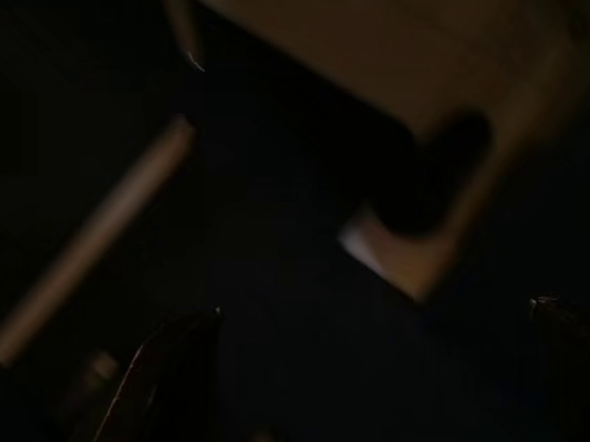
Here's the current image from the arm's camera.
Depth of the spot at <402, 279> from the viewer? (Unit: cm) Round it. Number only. 71
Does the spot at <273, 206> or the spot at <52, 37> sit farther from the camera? spot at <52, 37>
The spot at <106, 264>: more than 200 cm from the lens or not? no
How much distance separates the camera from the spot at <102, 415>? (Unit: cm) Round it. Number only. 7
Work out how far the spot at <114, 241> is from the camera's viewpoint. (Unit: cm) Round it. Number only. 79
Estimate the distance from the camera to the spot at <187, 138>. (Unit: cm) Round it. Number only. 84
